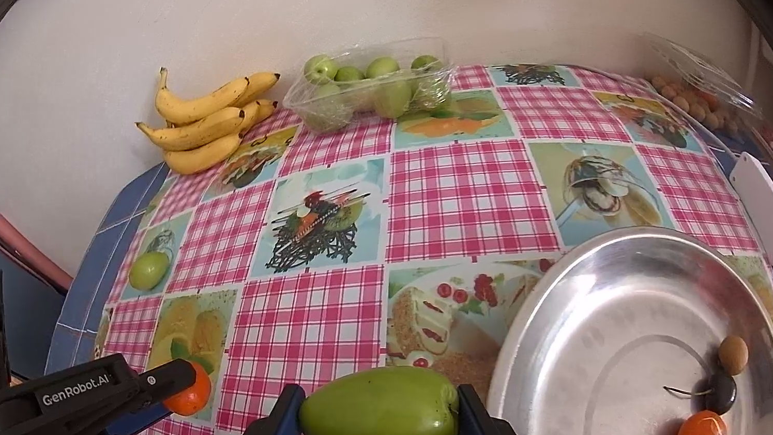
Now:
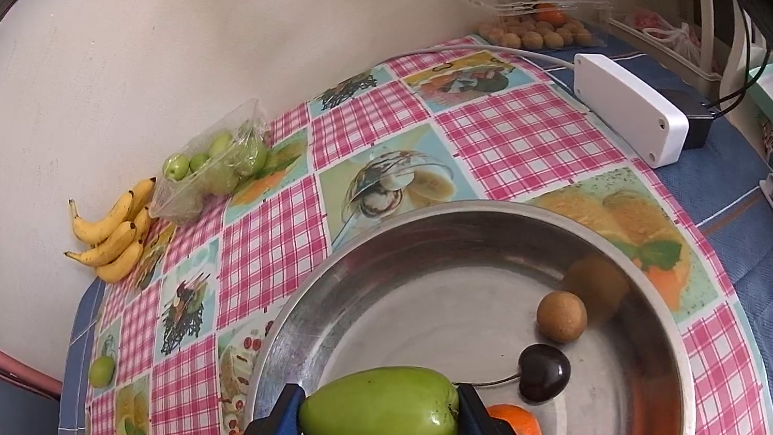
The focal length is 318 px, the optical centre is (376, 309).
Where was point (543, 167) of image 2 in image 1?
[716, 232]
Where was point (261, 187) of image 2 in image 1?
[446, 127]
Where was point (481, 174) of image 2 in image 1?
[677, 216]
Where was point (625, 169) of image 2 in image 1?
[759, 259]
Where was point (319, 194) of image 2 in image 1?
[532, 162]
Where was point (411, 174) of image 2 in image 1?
[626, 188]
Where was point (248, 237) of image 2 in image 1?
[435, 171]
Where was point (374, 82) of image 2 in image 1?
[561, 80]
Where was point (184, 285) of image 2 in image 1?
[319, 196]
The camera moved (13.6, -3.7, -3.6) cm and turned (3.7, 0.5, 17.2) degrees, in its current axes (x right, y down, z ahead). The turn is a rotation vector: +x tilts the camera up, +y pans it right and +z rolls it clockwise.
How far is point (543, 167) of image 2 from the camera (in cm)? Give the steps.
Match in image 1: (716, 232)
Lens distortion: too large to triangulate
Depth by eye ≈ 18.5 cm
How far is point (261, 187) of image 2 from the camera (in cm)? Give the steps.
Match in image 1: (446, 127)
Lens distortion: too large to triangulate
Depth by eye ≈ 30.7 cm
